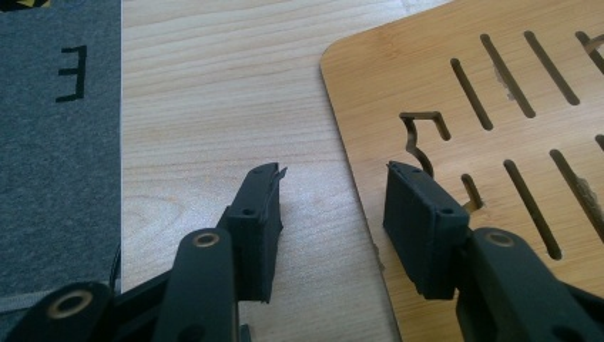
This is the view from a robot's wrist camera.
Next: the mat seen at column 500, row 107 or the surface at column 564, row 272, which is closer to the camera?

surface at column 564, row 272

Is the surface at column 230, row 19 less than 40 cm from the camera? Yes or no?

Yes.

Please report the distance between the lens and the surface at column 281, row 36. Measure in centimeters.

15.3

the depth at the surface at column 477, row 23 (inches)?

5.2

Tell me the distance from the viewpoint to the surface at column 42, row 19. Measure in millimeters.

968

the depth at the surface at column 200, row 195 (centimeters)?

11.8

